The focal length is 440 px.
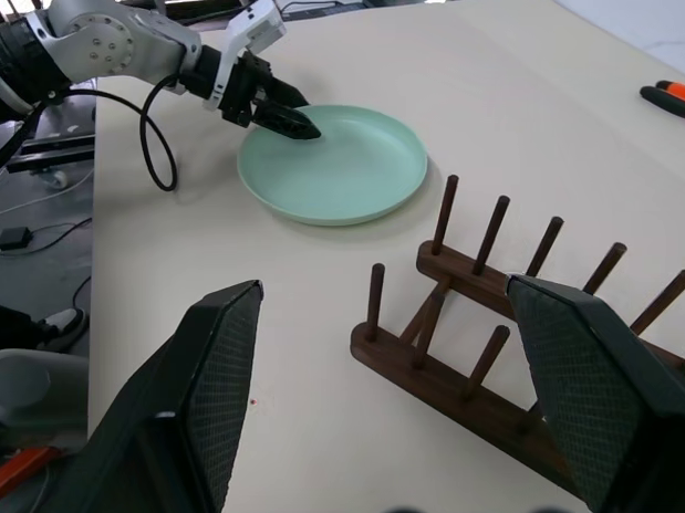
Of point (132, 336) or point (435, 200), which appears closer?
point (132, 336)

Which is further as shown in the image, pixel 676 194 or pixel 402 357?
pixel 676 194

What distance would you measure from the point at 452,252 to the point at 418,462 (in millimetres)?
165

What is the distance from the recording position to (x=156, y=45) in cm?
37.3

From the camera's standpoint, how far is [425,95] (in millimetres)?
538

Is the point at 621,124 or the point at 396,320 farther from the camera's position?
the point at 621,124

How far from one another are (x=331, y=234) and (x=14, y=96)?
0.909ft

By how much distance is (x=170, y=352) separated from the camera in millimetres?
70

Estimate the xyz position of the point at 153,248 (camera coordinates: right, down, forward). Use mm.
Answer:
(-164, -7, 377)

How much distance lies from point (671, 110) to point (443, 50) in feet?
0.97

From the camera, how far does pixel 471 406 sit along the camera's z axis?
27.2 cm

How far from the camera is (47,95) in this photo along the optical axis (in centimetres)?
35.8

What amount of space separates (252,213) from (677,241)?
0.38m

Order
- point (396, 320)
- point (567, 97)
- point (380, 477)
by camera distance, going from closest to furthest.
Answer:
point (380, 477) → point (396, 320) → point (567, 97)

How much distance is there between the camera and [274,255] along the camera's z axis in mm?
371

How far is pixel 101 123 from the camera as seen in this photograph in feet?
1.60

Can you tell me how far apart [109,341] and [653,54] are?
0.77 meters

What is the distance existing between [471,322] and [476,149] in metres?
0.22

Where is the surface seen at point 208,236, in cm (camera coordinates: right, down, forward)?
(-11.8, -1.8, 38.5)

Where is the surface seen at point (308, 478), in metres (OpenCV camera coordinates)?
(-0.021, 0.133, 0.261)

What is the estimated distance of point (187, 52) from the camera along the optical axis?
390mm

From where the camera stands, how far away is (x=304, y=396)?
0.965 ft

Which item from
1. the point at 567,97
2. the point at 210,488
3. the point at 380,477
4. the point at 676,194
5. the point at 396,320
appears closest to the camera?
the point at 210,488
